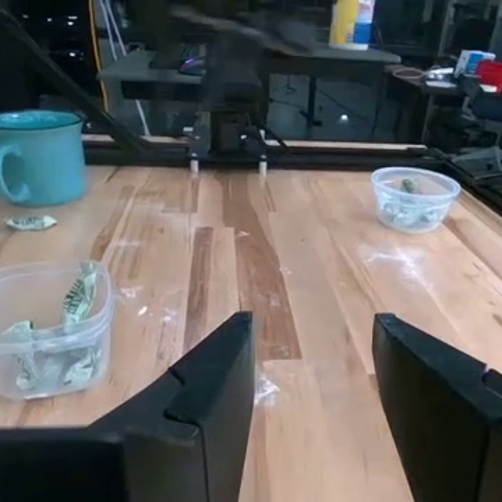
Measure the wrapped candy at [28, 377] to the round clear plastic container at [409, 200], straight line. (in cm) 42.2
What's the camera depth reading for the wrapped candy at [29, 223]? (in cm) 50.2
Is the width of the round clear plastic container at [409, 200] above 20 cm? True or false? False.
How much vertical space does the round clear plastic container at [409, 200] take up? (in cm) 4.7
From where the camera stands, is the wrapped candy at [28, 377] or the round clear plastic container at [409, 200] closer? wrapped candy
